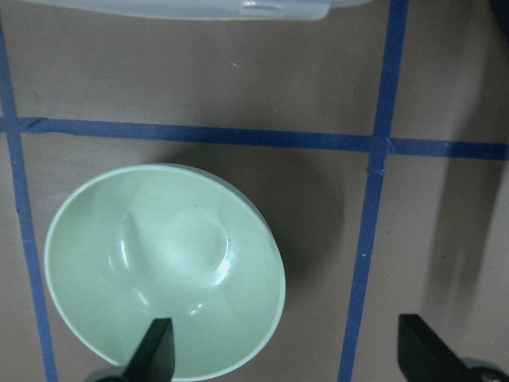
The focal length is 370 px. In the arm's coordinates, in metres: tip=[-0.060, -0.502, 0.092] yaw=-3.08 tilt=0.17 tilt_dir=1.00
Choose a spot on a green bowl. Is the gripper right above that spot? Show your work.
Green bowl: pixel (151, 242)
Going straight down, the gripper lands at: (285, 285)
Error right in the picture ≈ -0.092 m
Error up in the picture ≈ 0.002 m
Picture right, in the arm's axes = (cos(yaw), sin(yaw)) = (cos(-3.08), sin(-3.08)) = (-0.998, -0.062)
Picture up, in the arm's axes = (-sin(yaw), cos(yaw)) = (0.062, -0.998)
Move = error right · picture right + error up · picture up = -0.092 · (-0.998, -0.062) + 0.002 · (0.062, -0.998) = (0.092, 0.004) m
Target = tip + move = (-0.060, -0.502) + (0.092, 0.004) = (0.032, -0.498) m
Distance to move = √(0.092² + 0.004²) = 0.092 m
Lined up (within 0.02 m)? 0.092 ≥ 0.02, so no
